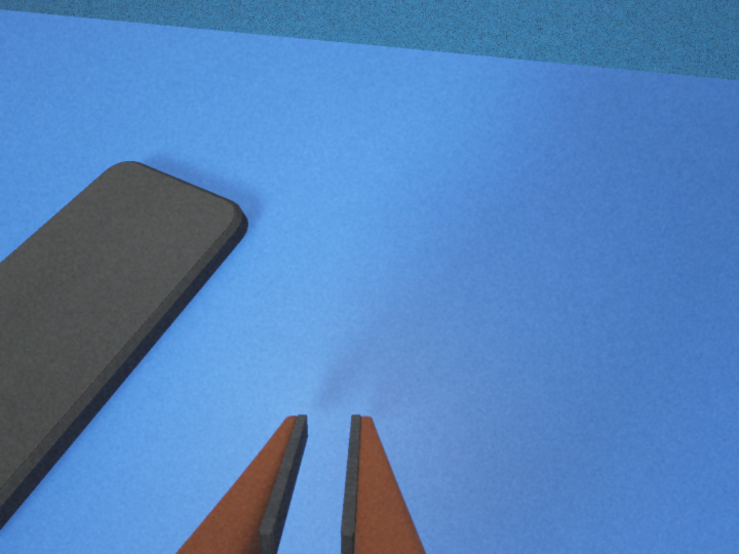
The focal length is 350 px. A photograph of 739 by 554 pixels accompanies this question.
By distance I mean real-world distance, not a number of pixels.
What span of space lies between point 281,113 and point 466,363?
0.428ft

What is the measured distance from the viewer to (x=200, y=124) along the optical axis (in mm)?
158

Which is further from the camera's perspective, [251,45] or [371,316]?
[251,45]

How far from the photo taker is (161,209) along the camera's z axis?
0.123 meters

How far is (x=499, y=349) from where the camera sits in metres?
0.094

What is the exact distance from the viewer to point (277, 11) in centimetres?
183.0

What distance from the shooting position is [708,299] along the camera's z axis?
0.094 meters

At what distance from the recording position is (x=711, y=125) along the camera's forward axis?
12.3 cm

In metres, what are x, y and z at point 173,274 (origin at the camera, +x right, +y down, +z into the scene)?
(-0.060, -0.001, 0.108)

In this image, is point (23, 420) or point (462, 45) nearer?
point (23, 420)

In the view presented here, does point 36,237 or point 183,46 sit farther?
point 183,46

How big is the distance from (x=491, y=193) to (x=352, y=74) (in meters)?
0.093

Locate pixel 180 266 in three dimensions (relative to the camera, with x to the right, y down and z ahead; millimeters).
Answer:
(-59, -3, 109)

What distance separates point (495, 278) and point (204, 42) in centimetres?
20.4

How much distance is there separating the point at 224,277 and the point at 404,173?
0.073 meters

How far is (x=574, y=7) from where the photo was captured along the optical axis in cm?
152.8

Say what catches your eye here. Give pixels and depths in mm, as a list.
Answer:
- phone (96, 306): 106 mm

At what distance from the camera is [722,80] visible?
5.23 inches
